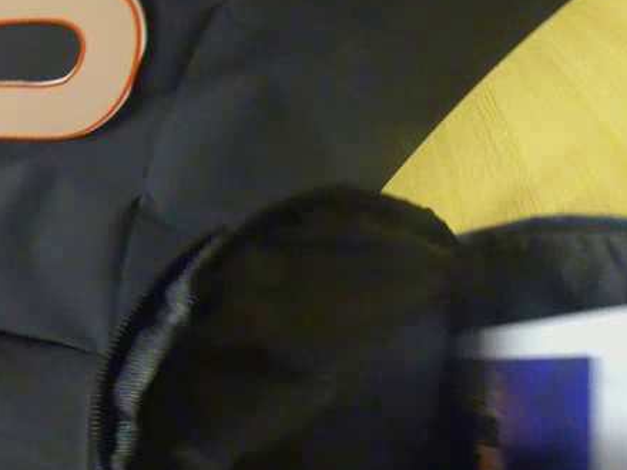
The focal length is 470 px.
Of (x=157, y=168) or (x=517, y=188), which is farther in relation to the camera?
(x=157, y=168)

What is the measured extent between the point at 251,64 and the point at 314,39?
0.070m

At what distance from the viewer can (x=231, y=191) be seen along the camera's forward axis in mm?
527

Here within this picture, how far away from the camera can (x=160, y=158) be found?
476 mm

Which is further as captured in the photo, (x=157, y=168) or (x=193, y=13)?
(x=157, y=168)

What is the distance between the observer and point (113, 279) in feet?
1.774

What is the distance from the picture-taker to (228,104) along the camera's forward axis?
46.5 cm

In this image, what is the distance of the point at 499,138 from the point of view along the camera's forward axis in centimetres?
42.0

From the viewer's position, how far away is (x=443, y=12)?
0.440 meters

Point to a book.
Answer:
[559,450]

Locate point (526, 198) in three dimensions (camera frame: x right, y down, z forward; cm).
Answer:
(17.9, -3.9, 35.5)

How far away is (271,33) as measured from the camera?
429 mm

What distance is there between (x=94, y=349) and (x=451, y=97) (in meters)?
0.621

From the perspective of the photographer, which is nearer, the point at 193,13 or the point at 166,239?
the point at 193,13

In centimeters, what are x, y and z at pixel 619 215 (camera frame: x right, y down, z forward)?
(20.4, -2.2, 25.6)

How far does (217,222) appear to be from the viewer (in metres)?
0.545

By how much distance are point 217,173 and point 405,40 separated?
26.4 centimetres

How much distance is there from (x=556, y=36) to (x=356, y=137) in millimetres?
261
